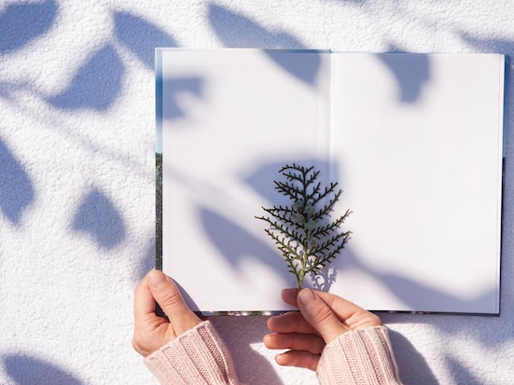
the left book page near (x=234, y=164) width: 5.9 inches
the right book page near (x=419, y=178) width: 5.8 inches
the green plant sprig near (x=306, y=222) width: 3.2 inches
the open book near (x=354, y=144) range from camera: 19.3 inches
